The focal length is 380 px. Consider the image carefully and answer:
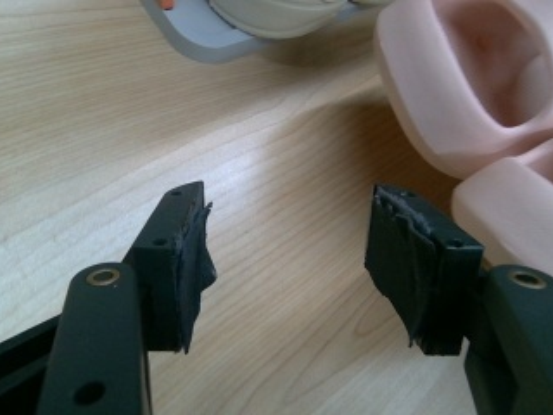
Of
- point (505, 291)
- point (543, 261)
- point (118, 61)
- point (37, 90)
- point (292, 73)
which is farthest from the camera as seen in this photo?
point (292, 73)

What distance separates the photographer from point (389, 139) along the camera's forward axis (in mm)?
255

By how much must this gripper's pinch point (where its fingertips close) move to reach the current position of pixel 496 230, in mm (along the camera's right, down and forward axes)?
(82, 7, 38)

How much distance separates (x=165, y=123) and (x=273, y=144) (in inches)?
2.38

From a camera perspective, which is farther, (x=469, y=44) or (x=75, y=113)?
(x=469, y=44)

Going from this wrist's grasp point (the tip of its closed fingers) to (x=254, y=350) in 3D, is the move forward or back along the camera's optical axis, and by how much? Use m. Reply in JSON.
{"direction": "forward", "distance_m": 0.054}

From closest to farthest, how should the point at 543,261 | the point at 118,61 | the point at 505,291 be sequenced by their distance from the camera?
the point at 505,291, the point at 543,261, the point at 118,61

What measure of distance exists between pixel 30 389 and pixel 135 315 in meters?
0.022

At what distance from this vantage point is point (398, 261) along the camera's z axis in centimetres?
9.2

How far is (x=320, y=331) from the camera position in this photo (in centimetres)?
18.3

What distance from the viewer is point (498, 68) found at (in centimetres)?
20.3

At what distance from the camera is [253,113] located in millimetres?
212

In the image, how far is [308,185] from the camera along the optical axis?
0.693 feet

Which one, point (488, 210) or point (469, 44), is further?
point (469, 44)

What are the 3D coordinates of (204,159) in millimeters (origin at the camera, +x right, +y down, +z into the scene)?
(-37, -24, 188)

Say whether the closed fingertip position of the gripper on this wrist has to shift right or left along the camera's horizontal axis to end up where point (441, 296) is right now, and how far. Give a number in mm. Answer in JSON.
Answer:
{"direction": "right", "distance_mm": 31}

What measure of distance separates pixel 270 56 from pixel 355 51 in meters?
0.074

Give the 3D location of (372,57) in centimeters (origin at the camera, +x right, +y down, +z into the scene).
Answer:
(7.0, -11.0, 27.9)

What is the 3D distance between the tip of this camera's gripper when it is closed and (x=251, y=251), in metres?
0.074

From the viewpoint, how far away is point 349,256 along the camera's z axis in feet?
0.677

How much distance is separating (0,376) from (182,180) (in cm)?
12.5

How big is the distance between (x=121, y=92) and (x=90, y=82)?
15mm

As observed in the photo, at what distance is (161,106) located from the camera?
0.188 m

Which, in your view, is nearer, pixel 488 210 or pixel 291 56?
pixel 488 210

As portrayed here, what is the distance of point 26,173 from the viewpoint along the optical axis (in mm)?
149

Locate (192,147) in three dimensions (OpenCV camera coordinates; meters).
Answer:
(-0.043, -0.030, 0.187)

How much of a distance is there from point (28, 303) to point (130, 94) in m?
0.107
